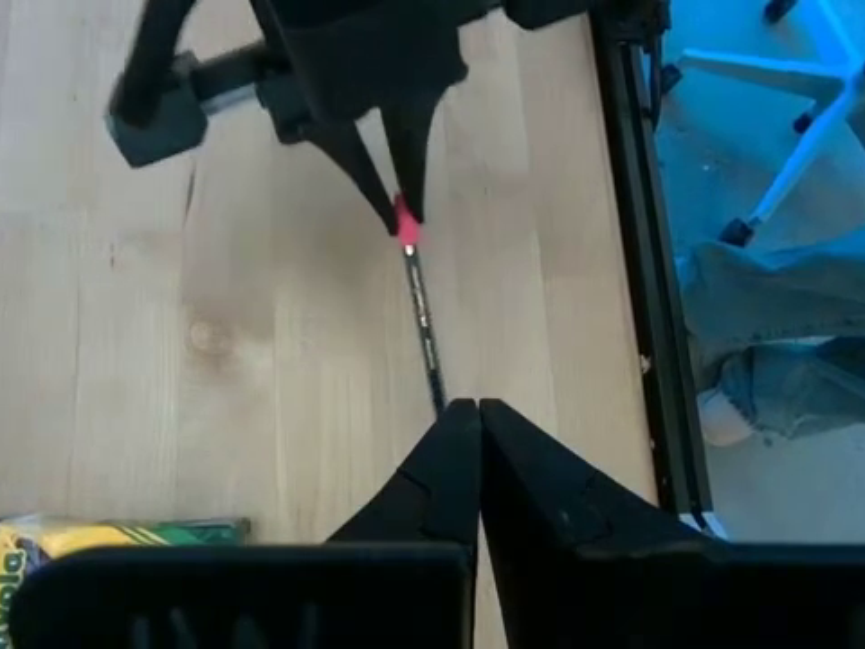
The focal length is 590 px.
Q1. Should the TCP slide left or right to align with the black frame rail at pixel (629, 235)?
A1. right

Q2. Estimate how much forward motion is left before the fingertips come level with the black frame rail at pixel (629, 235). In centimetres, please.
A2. approx. 23.0 centimetres

